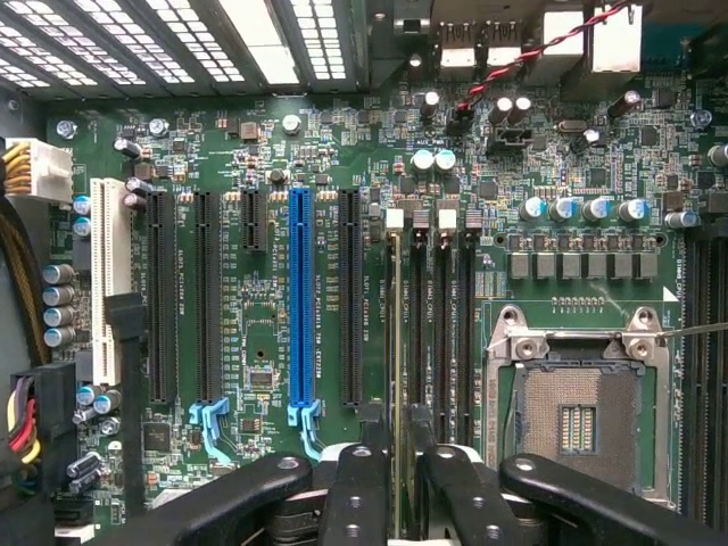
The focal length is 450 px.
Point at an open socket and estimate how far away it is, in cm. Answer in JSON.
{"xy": [573, 428], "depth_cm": 19.0}
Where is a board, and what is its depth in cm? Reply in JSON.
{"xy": [256, 330], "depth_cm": 19.6}
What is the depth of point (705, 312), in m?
0.18
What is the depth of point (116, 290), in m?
0.19
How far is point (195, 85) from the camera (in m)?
0.18
